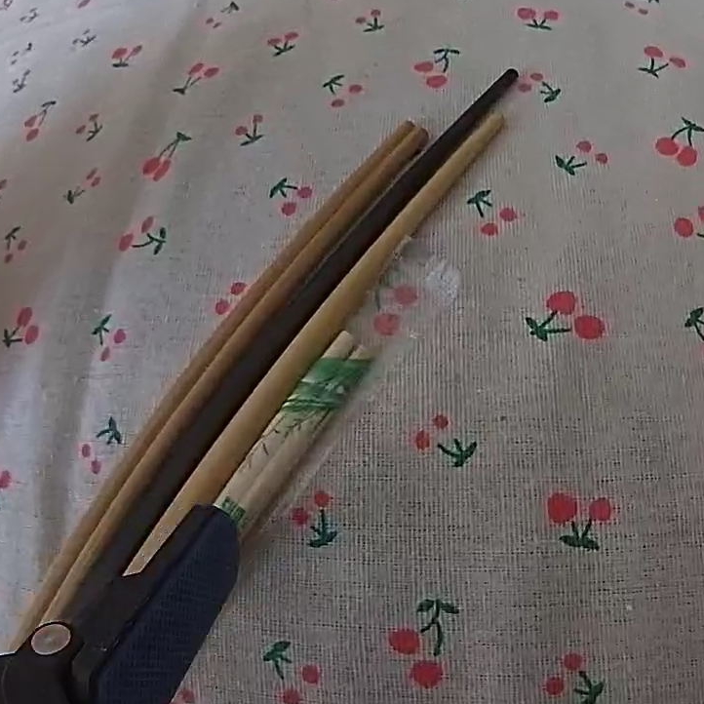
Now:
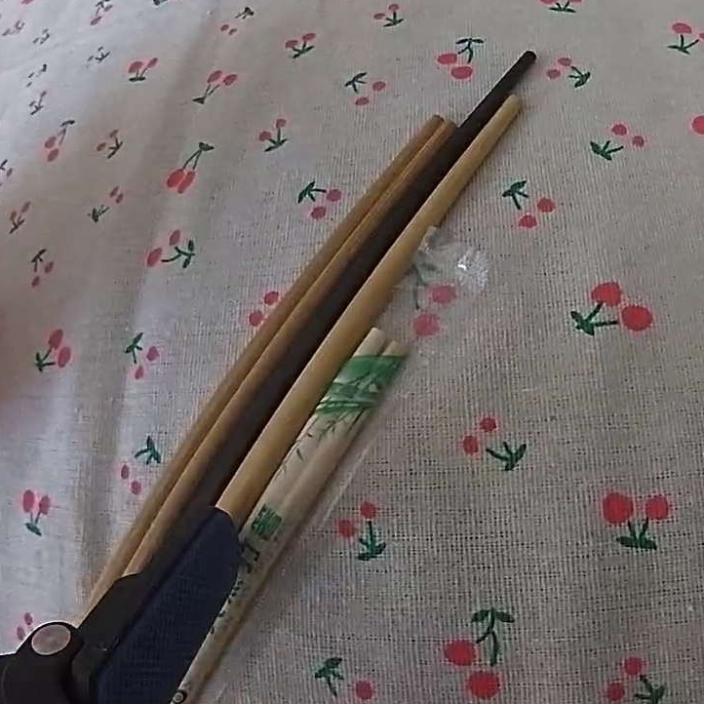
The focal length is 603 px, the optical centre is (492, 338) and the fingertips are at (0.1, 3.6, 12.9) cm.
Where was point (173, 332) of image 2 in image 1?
[140, 317]
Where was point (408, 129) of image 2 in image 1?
[380, 132]
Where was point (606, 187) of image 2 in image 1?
[567, 200]
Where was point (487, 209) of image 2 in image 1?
[453, 216]
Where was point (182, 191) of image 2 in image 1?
[158, 179]
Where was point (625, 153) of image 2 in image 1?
[588, 169]
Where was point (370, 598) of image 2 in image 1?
[319, 584]
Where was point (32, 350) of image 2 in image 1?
[0, 326]
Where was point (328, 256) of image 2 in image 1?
[295, 252]
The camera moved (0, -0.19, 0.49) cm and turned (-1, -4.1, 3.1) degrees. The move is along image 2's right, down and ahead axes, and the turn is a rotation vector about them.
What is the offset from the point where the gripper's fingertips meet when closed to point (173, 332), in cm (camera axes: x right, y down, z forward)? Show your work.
In image 1: (140, 317)
Lens distortion: too large to triangulate
Estimated depth ≈ 13.6 cm
Right of the camera ≈ -8.0 cm
Down from the camera ≈ -0.1 cm
From the fingertips = (right, down, depth) - fingertips = (-8.0, -0.1, 13.6) - (0.1, 3.6, 12.9) = (-8.1, -3.7, 0.7) cm
If I closed now, would that point be between the fingertips? no
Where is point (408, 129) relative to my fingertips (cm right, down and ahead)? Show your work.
In image 1: (380, 132)
Lens distortion: small
With the camera's turn undone = (380, 132) rotated by (1, 4.1, -3.1) degrees = (412, 128)
Shift in x = 412 - 408 = 4 px, too small to triangulate
Estimated depth ≈ 15.2 cm
Right of the camera ≈ -2.2 cm
Down from the camera ≈ -5.6 cm
From the fingertips = (right, down, depth) - fingertips = (-2.2, -5.6, 15.2) - (0.1, 3.6, 12.9) = (-2.3, -9.2, 2.3) cm
If I closed now, would that point be between the fingertips? no
